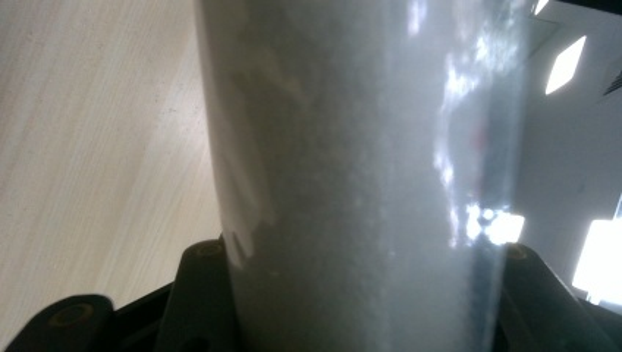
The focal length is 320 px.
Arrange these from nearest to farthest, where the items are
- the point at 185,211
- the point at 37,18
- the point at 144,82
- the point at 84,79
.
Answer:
1. the point at 37,18
2. the point at 84,79
3. the point at 144,82
4. the point at 185,211

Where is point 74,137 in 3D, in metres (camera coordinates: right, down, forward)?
(-0.127, -0.021, 0.170)

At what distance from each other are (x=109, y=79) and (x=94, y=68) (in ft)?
0.036

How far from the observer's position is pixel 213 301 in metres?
0.063

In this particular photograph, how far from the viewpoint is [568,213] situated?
6.465ft

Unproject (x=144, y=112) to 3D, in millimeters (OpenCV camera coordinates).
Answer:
(-111, -43, 212)

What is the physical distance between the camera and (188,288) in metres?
0.066

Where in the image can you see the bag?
[360, 169]

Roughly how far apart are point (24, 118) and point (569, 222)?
8.337 feet

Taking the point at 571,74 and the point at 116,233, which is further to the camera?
the point at 571,74

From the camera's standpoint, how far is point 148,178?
237mm

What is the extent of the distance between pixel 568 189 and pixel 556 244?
0.348m

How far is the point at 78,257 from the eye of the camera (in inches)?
7.79

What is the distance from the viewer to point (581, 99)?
1943 mm

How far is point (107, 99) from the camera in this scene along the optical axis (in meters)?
0.182

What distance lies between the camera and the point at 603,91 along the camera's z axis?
1.912 meters

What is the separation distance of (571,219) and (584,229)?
86mm

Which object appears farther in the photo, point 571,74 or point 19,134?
point 571,74
